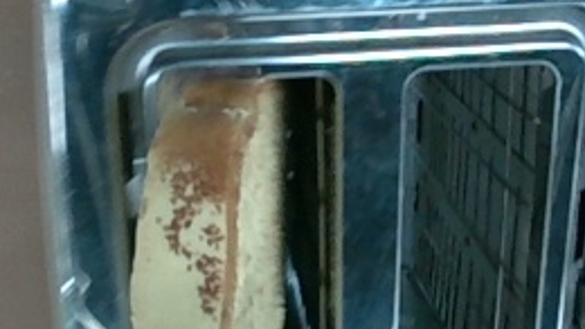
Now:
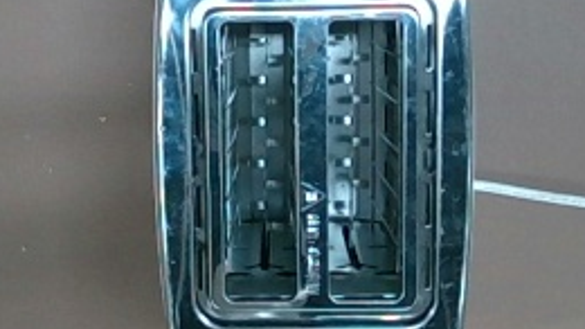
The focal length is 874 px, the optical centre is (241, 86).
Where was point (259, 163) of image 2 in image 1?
hidden
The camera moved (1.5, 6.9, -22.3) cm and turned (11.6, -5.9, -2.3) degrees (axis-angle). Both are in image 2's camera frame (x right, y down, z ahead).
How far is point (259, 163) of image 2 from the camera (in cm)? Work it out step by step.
Match in image 1: hidden, so can't triangulate
Depth: about 50.3 cm
